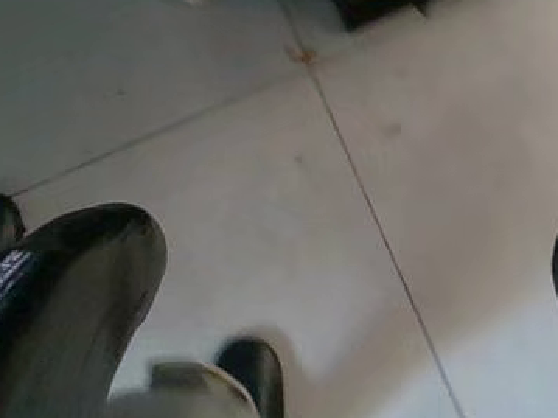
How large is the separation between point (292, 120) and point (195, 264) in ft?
0.56

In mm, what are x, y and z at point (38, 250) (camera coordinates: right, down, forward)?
(-29, 5, 76)

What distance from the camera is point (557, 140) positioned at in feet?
1.96

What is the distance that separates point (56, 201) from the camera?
631mm

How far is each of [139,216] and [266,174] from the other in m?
0.52

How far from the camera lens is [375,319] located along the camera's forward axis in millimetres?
615

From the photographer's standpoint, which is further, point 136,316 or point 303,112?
point 303,112

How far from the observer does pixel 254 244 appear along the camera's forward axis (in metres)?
0.62

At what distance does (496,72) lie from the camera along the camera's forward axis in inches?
23.51

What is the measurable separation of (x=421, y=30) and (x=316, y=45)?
10.4 cm

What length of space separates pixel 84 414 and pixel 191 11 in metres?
0.57

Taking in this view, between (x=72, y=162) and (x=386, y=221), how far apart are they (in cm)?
31.4

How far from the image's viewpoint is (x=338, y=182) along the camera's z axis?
0.61 metres

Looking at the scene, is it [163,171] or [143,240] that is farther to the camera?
[163,171]

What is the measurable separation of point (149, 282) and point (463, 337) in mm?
553

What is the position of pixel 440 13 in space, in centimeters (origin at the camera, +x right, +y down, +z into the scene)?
(15.8, -19.1, 59.6)

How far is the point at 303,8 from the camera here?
60.0 cm

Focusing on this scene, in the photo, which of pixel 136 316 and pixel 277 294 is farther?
pixel 277 294

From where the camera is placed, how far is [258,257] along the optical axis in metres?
0.63

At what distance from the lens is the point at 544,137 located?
0.60 meters

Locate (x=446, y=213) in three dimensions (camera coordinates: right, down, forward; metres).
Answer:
(0.163, 0.005, 0.603)
